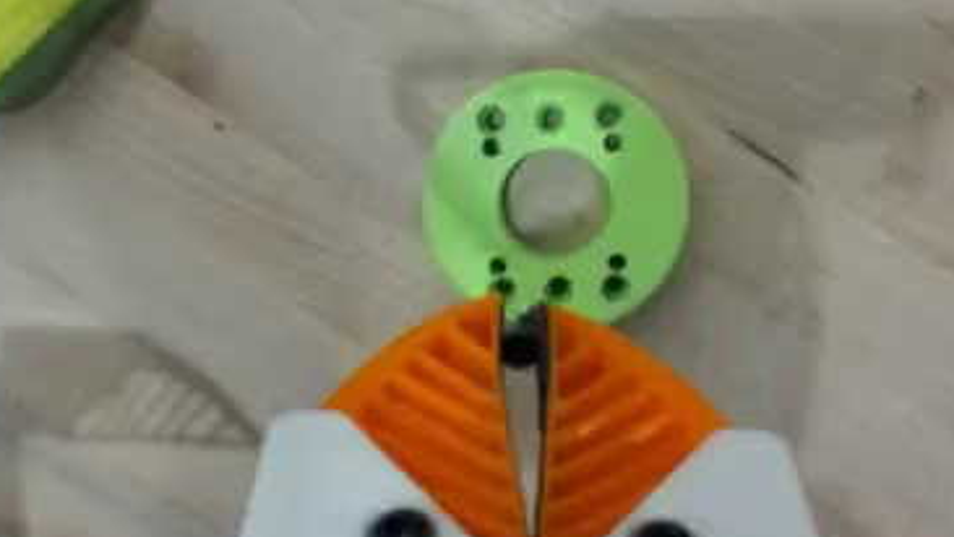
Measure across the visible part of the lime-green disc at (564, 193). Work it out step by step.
Real size ≈ 8.8 cm
Endpoints: (424, 178), (686, 207)
Apparent size = √((686 − 424)² + (207 − 178)²) = 264 px
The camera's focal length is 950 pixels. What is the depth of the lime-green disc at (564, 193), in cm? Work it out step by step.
Distance = focal length × real size ÷ apparent size = 950 × 8.8 ÷ 264 = 31.7 cm
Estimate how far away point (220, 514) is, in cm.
36.9
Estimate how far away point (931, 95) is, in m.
0.324
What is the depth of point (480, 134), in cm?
31.7
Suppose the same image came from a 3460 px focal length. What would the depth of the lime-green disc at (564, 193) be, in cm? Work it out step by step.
Distance = focal length × real size ÷ apparent size = 3460 × 8.8 ÷ 264 = 115.3 cm
